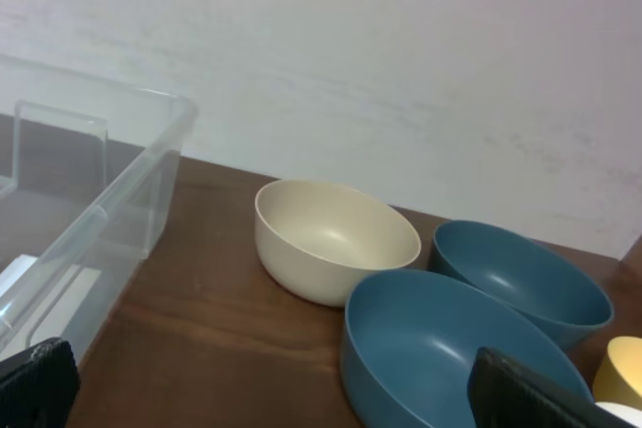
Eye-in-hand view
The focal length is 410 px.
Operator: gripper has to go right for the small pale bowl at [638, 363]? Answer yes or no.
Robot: Yes.
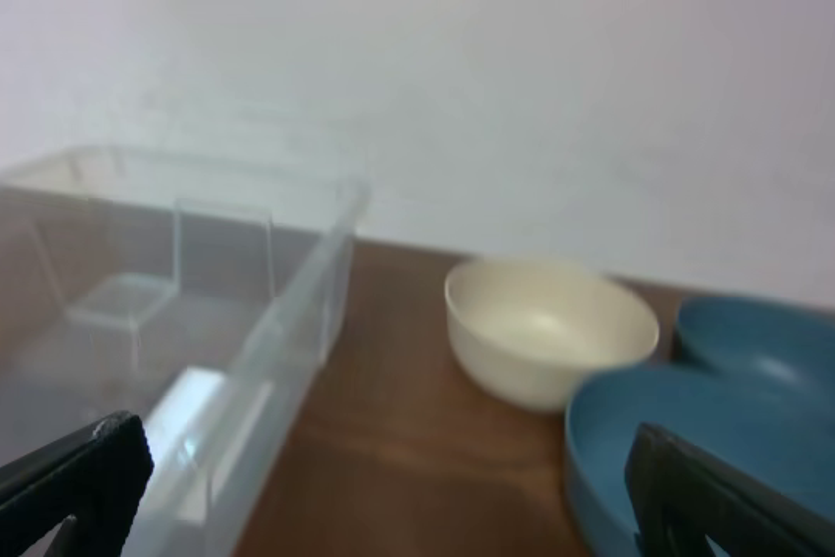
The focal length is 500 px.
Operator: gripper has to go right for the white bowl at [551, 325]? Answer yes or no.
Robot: Yes.
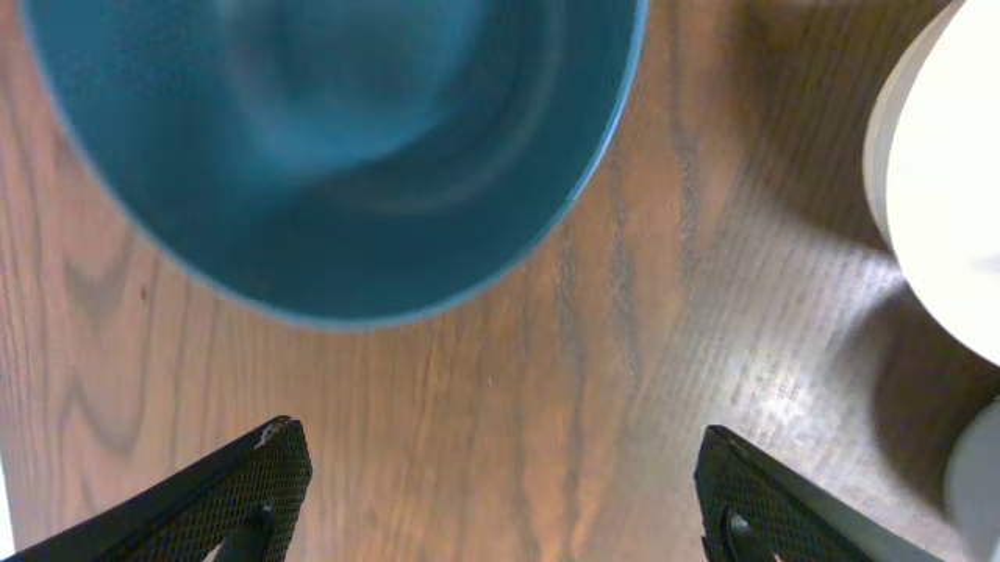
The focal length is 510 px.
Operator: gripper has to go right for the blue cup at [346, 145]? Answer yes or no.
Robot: No.
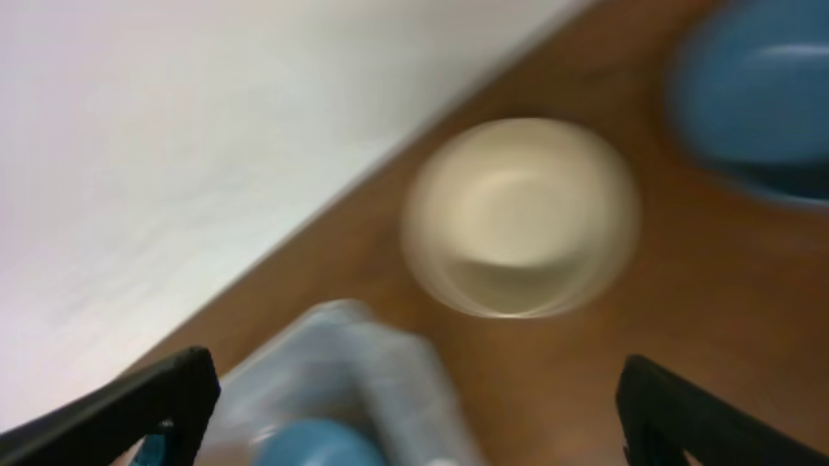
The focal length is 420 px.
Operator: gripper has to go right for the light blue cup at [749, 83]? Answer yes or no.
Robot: Yes.
